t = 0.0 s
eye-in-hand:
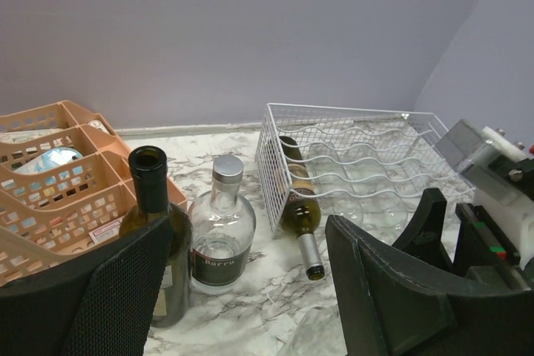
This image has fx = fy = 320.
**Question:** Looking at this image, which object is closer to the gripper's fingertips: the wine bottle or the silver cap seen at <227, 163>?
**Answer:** the wine bottle

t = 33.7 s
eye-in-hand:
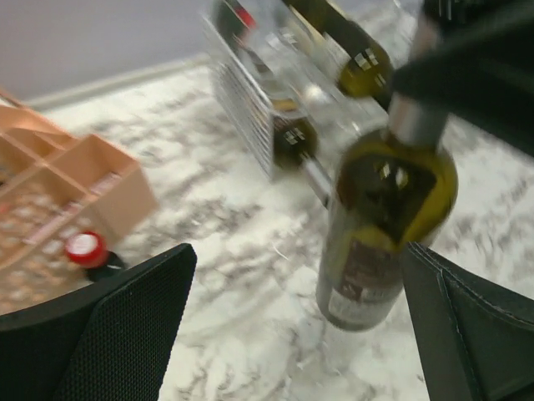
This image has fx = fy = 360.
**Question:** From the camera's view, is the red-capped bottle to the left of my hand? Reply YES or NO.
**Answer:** YES

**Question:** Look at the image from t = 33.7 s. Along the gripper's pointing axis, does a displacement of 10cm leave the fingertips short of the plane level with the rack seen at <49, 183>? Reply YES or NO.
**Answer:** YES

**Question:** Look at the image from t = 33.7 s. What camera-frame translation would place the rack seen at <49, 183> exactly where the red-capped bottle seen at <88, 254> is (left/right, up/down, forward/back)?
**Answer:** 8.0cm right, 7.5cm down, 5.4cm back

